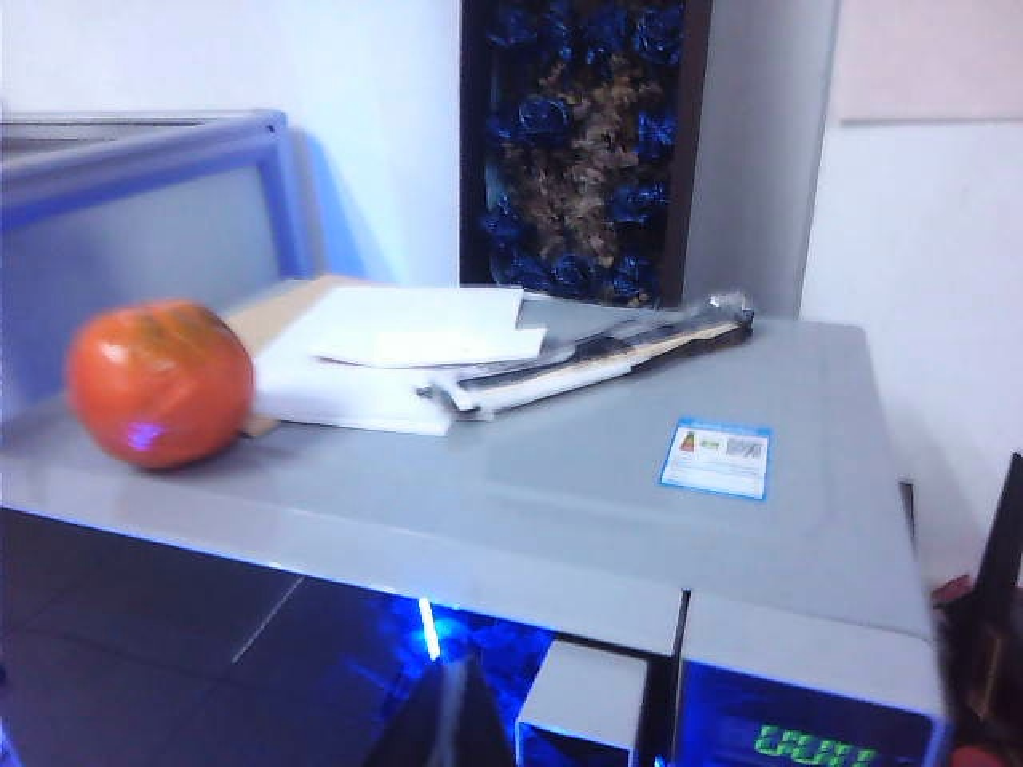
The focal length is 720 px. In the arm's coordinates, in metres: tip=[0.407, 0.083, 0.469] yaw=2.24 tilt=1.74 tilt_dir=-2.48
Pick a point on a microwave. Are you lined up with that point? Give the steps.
Microwave: at (640, 481)
Going straight down, the gripper lands: below the picture
Error right in the picture ≈ 0.055 m
Error up in the picture ≈ 0.206 m
Picture right, in the arm's axes = (cos(yaw), sin(yaw)) = (cos(2.24), sin(2.24)) = (-0.620, 0.784)
Picture up, in the arm's axes = (-sin(yaw), cos(yaw)) = (-0.784, -0.620)
Move = error right · picture right + error up · picture up = 0.055 · (-0.620, 0.784) + 0.206 · (-0.784, -0.620) = (-0.196, -0.085) m
New position = tip + move = (0.407, 0.083) + (-0.196, -0.085) = (0.211, -0.002) m
Distance to move = √((-0.196)² + (-0.085)²) = 0.214 m
Lined up (within 0.02 m)? 0.214 ≥ 0.02, so no
